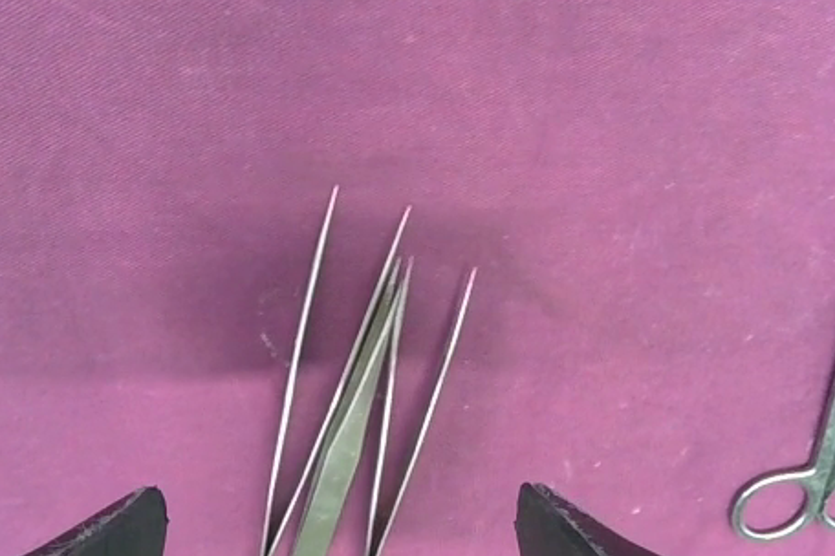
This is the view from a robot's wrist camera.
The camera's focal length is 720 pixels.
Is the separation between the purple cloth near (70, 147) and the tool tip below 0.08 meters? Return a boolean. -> false
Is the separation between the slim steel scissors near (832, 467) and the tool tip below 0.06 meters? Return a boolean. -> false
